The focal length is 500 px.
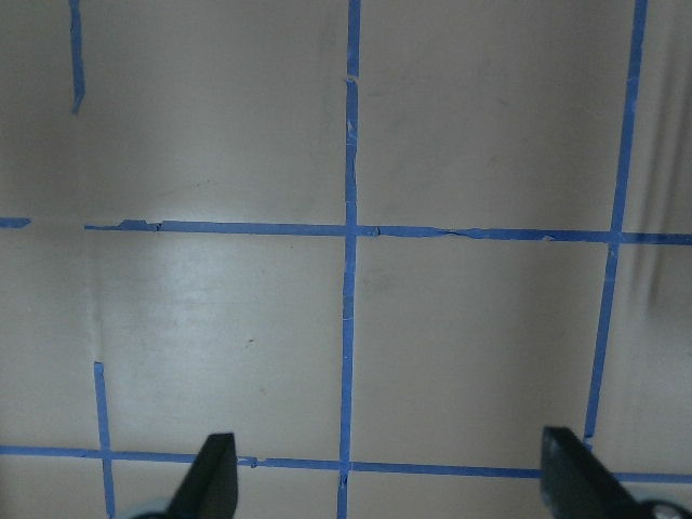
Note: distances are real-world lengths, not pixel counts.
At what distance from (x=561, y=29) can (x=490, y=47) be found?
60 mm

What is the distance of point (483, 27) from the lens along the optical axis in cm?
42.2

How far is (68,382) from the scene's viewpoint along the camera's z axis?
0.504m

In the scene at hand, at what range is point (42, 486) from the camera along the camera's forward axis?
529 mm

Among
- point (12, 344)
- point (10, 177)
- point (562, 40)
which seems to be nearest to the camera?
point (562, 40)

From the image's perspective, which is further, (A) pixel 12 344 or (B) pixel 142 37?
(A) pixel 12 344

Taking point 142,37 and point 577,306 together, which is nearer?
point 142,37

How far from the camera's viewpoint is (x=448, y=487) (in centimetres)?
50.8

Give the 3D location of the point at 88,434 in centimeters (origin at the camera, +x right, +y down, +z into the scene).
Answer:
(-26.7, 17.9, 51.4)

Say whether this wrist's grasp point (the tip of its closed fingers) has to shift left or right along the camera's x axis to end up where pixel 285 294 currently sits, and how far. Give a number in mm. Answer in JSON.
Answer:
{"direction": "left", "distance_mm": 71}

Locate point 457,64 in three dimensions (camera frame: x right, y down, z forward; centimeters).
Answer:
(9.3, -16.7, 42.9)

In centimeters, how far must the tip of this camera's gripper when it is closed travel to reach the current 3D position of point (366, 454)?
37.2

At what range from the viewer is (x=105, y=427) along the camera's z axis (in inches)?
20.15

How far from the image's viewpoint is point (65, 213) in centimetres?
47.0

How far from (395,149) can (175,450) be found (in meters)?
0.371

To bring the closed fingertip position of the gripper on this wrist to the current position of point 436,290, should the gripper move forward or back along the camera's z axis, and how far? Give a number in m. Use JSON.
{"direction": "forward", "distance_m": 0.309}

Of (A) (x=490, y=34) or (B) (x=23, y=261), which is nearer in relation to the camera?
(A) (x=490, y=34)

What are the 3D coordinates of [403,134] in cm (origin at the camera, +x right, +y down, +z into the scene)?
(4.9, -11.0, 44.2)

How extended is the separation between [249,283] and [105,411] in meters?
0.203

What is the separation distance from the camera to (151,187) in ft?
1.514

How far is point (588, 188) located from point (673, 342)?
0.554 feet

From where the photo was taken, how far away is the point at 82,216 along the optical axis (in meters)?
0.470

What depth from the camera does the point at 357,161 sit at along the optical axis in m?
0.449

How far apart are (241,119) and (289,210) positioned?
90mm

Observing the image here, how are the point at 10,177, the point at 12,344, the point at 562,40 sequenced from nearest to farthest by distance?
the point at 562,40 < the point at 10,177 < the point at 12,344

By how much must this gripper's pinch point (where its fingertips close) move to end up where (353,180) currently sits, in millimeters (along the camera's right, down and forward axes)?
(-8, -129, 292)

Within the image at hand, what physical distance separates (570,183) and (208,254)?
33.5 cm
